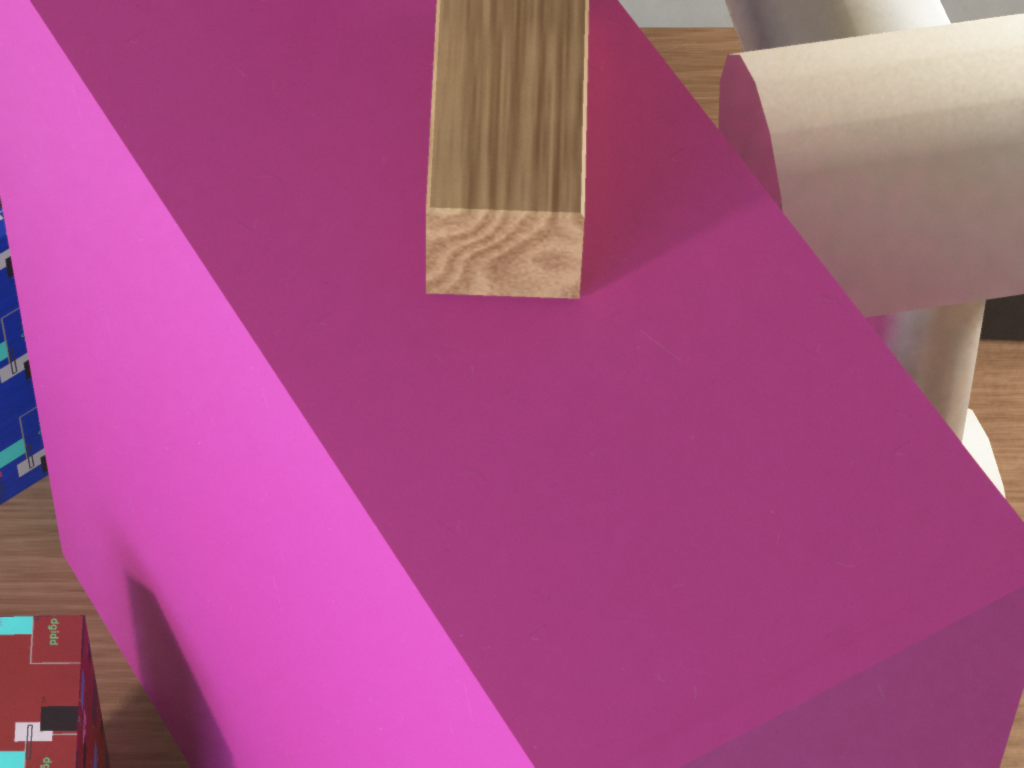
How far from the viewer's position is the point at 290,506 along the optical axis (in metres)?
1.23

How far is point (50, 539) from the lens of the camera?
1.72 m

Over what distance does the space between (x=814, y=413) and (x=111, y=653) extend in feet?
2.00

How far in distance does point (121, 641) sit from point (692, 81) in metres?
0.46

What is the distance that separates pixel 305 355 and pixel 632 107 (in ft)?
0.52

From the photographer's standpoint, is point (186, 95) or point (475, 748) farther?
point (186, 95)

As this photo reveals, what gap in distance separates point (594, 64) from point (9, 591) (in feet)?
1.89

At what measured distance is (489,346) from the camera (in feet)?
3.86

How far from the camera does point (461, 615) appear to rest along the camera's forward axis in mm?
1118

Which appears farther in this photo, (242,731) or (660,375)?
(242,731)

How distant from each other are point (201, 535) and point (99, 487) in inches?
6.53

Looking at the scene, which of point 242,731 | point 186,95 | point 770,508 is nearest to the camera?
point 770,508

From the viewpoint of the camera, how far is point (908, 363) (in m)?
1.37

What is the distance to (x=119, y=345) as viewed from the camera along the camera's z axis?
4.513ft

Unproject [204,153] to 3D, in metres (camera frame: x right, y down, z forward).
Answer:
(-0.109, -0.082, 1.219)

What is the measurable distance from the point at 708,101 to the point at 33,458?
0.43m

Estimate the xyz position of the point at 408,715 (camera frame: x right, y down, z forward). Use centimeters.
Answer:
(-3.6, 11.7, 120.8)

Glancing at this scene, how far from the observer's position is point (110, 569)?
1.61 m

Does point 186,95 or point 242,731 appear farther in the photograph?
point 242,731

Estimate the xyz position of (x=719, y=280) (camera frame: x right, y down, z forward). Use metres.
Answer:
(0.072, -0.036, 1.194)

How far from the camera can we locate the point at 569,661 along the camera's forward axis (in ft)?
3.64

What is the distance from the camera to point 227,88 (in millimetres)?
1236

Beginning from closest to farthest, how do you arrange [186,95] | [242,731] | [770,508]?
1. [770,508]
2. [186,95]
3. [242,731]
